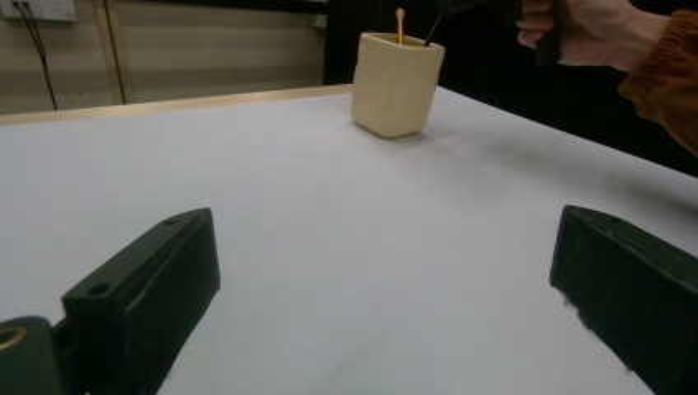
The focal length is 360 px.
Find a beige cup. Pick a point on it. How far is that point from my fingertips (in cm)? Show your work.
Where the fingertips would meet: at (382, 218), depth: about 11.2 cm
Beige cup: at (395, 76), depth: about 39.5 cm
Ahead = object depth - fingertip depth = 39.5 - 11.2 = 28.3 cm
Right of the fingertips: about 4.2 cm
Down from the fingertips: about -14.0 cm
Distance = sqrt(ahead^2 + right^2 + down^2) = sqrt(28.3^2 + 4.2^2 + (-14.0)^2) = 31.9 cm
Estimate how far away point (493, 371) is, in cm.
18.7
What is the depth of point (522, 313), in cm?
22.5
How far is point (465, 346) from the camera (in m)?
0.20
